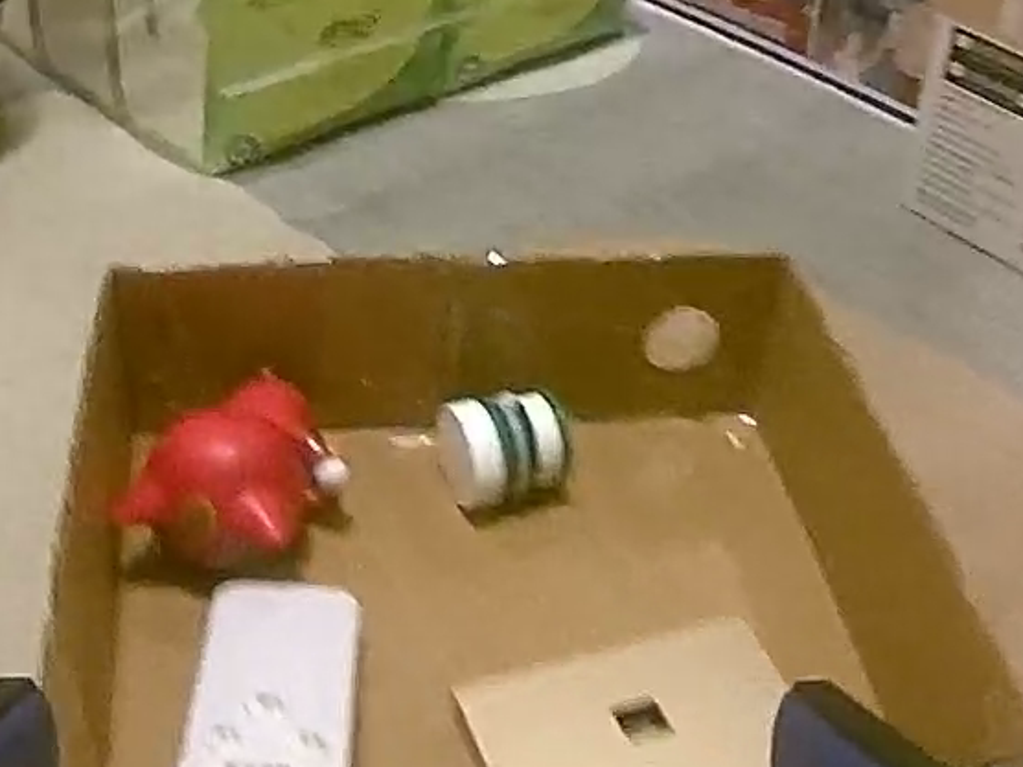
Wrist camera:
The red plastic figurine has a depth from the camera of 36.2 centimeters.
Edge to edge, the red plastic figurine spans 4.6 centimeters.
